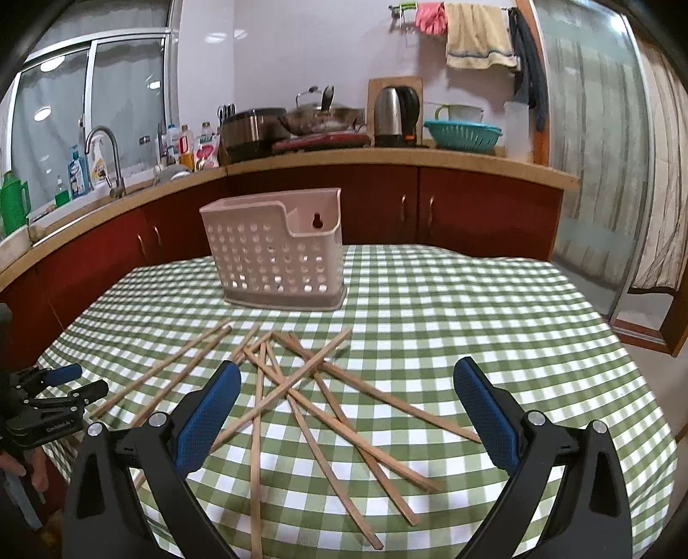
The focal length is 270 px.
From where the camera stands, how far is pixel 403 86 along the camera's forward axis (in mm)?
640

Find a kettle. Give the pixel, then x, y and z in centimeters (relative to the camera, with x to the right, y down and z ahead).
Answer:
[396, 112], at (16.2, -57.0, 69.8)

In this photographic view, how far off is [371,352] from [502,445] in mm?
211

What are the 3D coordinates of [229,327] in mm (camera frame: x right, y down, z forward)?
(-149, 48, 314)

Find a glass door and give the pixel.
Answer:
(602, 150)

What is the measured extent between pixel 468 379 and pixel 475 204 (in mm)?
583

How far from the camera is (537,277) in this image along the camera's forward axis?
0.382 m

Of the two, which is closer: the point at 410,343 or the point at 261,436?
the point at 261,436

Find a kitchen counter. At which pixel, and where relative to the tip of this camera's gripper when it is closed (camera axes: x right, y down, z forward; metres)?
[430,158], offset (0.197, -0.344, 0.414)

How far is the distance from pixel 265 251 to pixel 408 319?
0.635ft

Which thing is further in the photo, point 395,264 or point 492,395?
point 395,264

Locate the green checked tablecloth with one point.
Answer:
(473, 310)

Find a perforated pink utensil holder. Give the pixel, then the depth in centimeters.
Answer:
(275, 249), 30.4 centimeters

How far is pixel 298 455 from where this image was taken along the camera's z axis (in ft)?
0.572

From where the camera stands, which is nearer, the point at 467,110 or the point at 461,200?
the point at 461,200

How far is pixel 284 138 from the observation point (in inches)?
40.12

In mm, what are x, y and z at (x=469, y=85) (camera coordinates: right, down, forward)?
(521, -861, 767)

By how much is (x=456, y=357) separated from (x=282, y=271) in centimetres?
22.5

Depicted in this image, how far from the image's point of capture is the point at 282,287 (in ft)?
1.104

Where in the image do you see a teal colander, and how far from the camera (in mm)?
[462,135], 703 mm

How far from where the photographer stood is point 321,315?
1.102ft

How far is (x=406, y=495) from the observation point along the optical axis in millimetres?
140

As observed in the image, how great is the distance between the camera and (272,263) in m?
0.315
